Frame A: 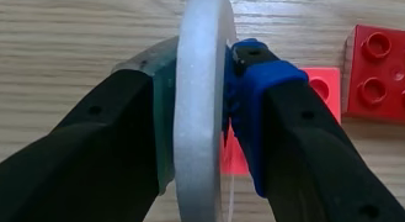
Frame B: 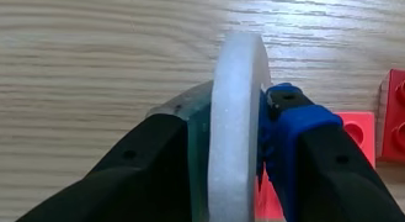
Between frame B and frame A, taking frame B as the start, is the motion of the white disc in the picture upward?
yes

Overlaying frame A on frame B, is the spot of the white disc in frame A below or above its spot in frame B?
above

